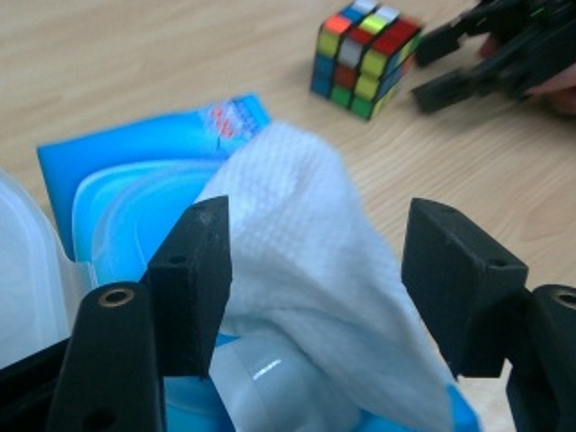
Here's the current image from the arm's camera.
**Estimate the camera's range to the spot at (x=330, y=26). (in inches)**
10.6 in

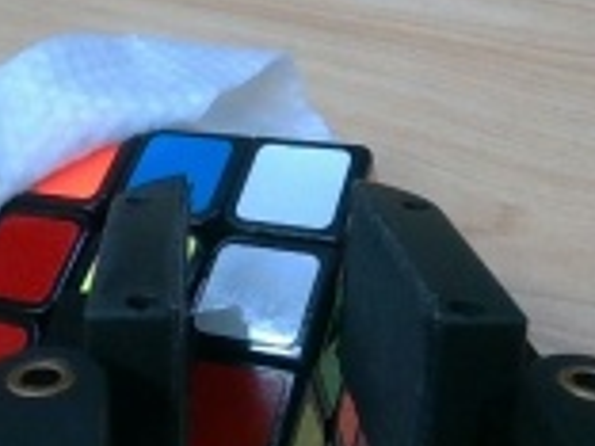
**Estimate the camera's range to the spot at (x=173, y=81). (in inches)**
5.1 in

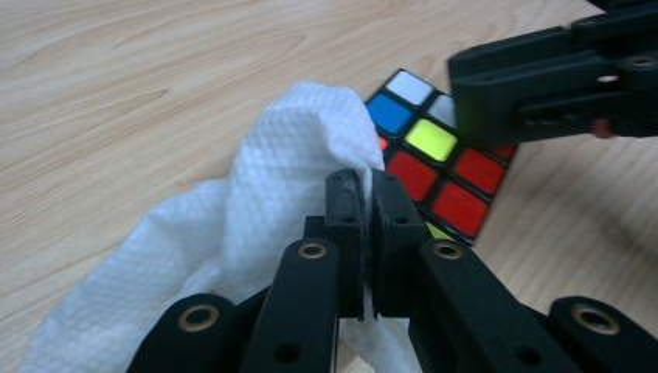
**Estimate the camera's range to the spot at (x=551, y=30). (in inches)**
4.6 in

